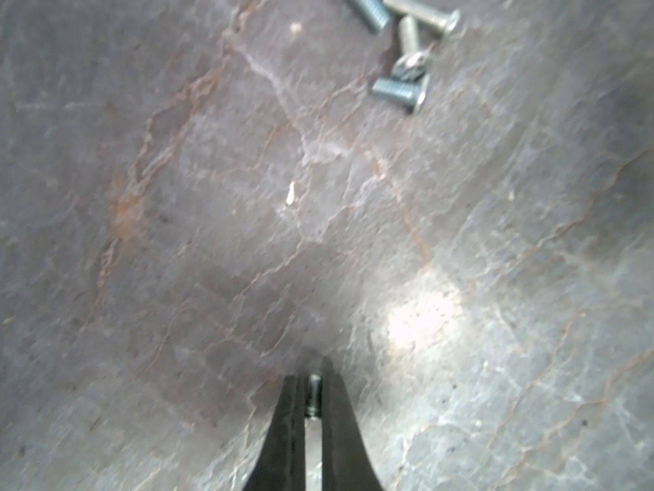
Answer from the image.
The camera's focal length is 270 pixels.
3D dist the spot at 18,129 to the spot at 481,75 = 0.147 m
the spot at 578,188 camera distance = 0.096 m
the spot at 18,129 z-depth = 0.079 m
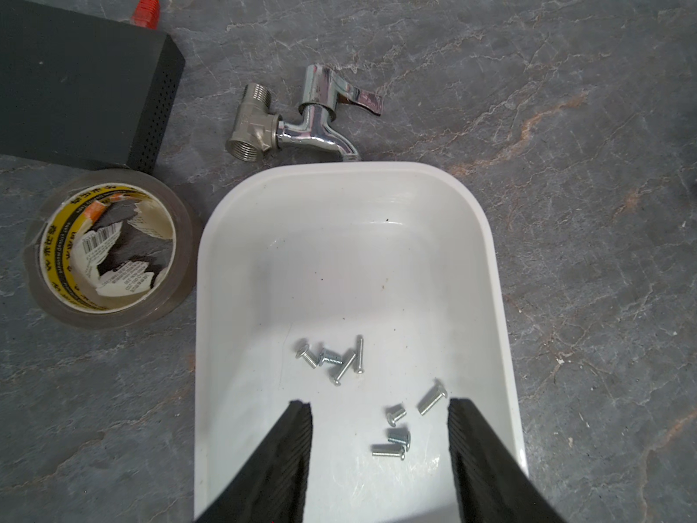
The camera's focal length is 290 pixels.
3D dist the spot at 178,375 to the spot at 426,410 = 0.173 m
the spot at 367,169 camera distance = 0.169 m
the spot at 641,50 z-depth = 0.265 m
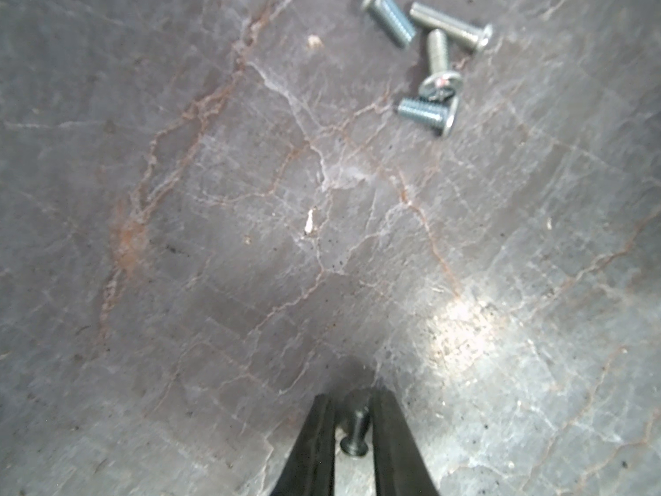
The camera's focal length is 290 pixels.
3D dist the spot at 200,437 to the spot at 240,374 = 0.025 m
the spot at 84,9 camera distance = 0.083 m
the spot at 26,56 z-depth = 0.086 m
